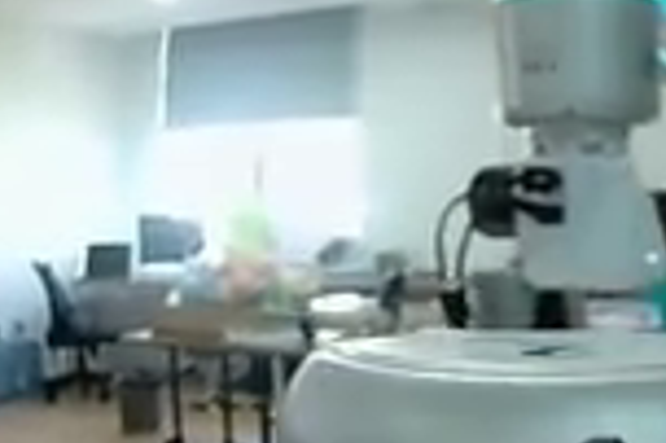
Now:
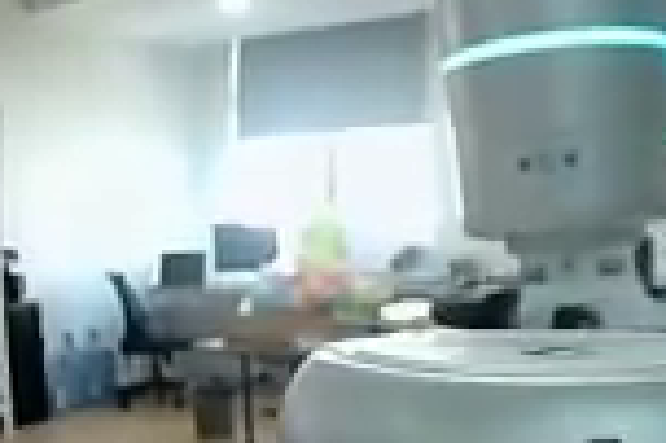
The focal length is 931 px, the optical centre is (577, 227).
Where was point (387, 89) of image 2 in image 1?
[317, 80]
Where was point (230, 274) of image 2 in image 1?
[156, 265]
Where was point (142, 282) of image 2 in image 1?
[68, 273]
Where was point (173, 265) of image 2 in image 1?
[99, 256]
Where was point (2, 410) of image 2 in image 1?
out of view
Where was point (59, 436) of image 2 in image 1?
out of view
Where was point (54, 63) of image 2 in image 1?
out of view
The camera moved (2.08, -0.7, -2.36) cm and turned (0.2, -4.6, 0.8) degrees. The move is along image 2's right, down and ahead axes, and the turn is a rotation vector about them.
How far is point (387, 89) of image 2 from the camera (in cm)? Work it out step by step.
In image 1: (317, 80)
Lens distortion: too large to triangulate
Estimated depth: about 523.1 cm
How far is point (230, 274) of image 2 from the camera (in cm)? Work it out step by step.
In image 1: (156, 265)
Lens distortion: too large to triangulate
Estimated depth: about 537.8 cm
